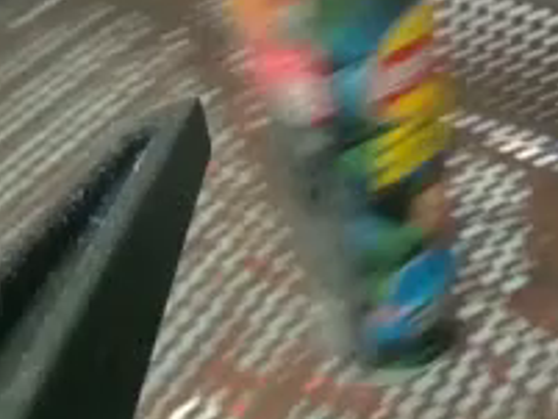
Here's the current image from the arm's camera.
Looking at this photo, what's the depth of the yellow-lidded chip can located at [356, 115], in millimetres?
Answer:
289 millimetres
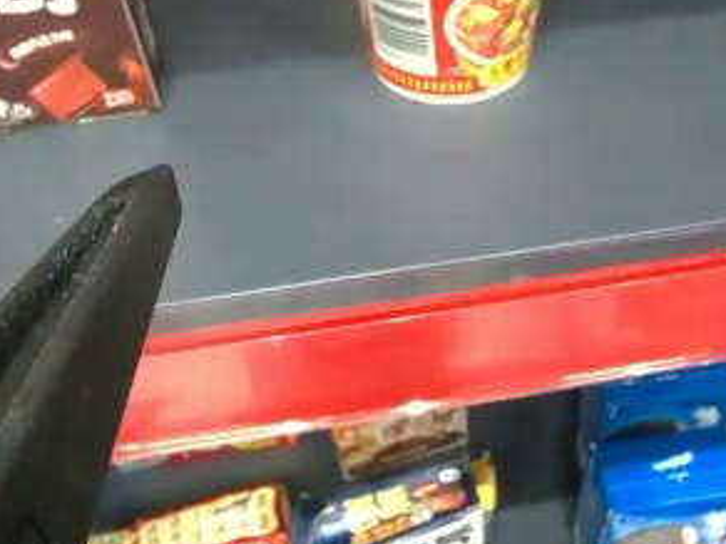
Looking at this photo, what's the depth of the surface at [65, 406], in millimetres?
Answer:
92 millimetres
